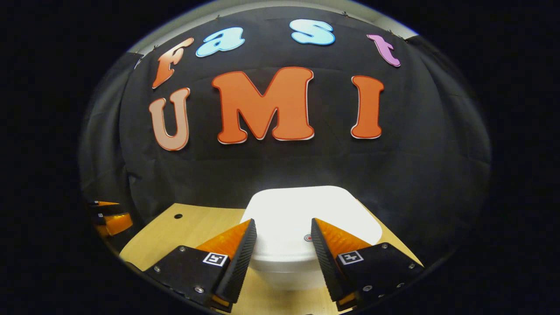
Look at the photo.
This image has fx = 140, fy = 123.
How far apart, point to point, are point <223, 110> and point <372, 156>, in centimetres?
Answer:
58.2 centimetres
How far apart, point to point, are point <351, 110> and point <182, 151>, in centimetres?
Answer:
66.6 centimetres
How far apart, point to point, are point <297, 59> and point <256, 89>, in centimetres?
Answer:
18.3 centimetres
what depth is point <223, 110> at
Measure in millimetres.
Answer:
409 millimetres
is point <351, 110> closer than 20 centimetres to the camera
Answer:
no
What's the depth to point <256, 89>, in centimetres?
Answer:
38.3 centimetres
